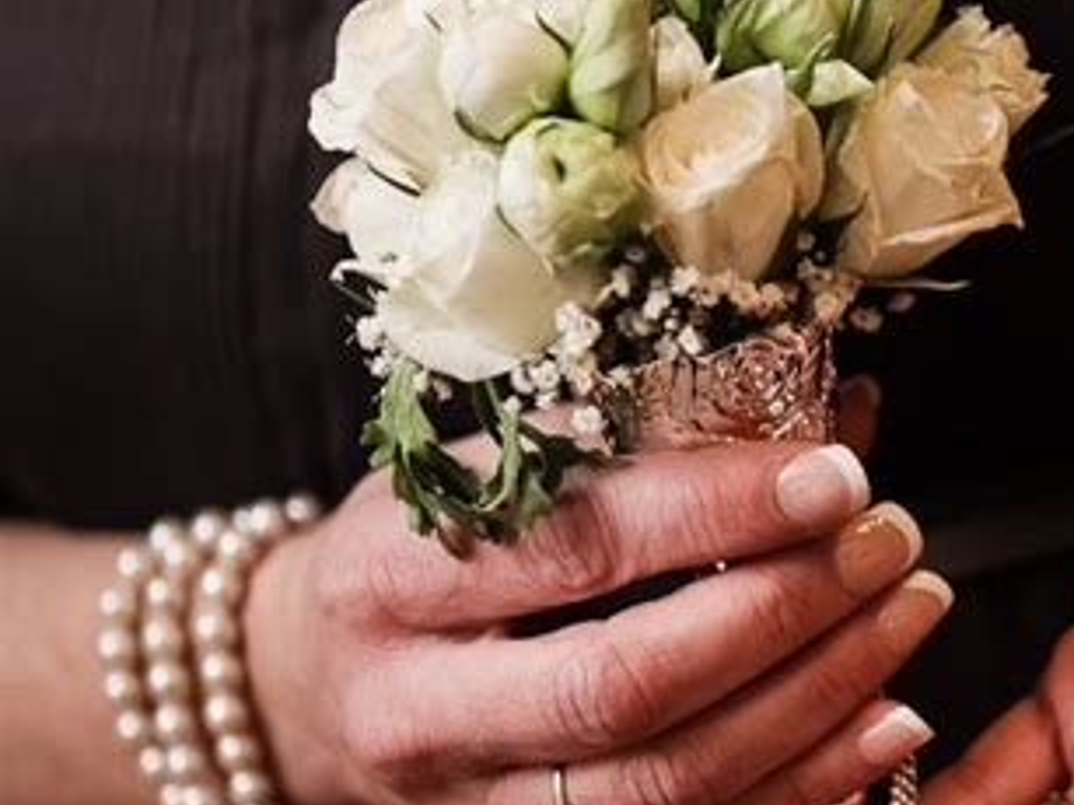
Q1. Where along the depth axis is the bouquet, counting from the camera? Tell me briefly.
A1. The depth of the bouquet is 493 mm.

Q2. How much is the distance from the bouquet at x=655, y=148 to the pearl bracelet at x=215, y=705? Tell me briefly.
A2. The distance separating the bouquet at x=655, y=148 and the pearl bracelet at x=215, y=705 is roughly 159 mm.

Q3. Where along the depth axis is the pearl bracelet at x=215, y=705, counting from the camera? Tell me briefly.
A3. The z-distance from the camera to the pearl bracelet at x=215, y=705 is 601 mm.

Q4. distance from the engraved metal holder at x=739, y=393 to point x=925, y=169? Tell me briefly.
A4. A string stretched from the engraved metal holder at x=739, y=393 to point x=925, y=169 would measure 47 mm.

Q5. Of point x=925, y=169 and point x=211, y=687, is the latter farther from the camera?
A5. Yes

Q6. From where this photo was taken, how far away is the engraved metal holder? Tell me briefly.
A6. Relative to the camera, the engraved metal holder sits at a depth of 524 mm.

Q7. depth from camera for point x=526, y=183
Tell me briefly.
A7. Measured from the camera, point x=526, y=183 is 483 mm away.

